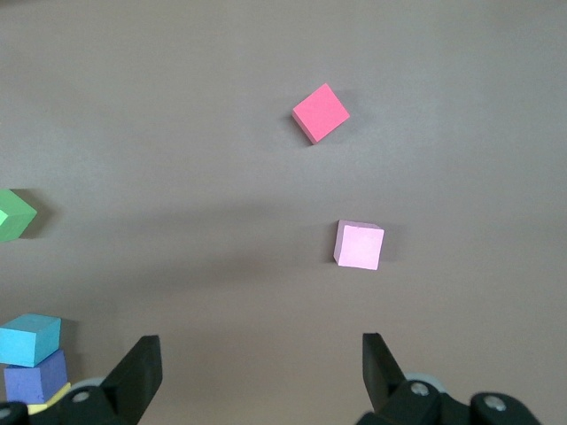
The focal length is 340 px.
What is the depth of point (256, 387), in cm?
60.8
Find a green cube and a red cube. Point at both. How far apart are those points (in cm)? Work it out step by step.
Green cube: pixel (13, 214), depth ~ 52.6 cm
Red cube: pixel (320, 113), depth ~ 48.7 cm
Difference in the image plane ~ 49.2 cm
Depth difference = 52.6 - 48.7 = 3.9 cm
Total distance = sqrt(difference in the image plane**2 + depth difference**2) = sqrt(49.2**2 + 3.9**2) = 49.4 cm
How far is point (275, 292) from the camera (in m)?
0.585
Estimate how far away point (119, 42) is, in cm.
54.0
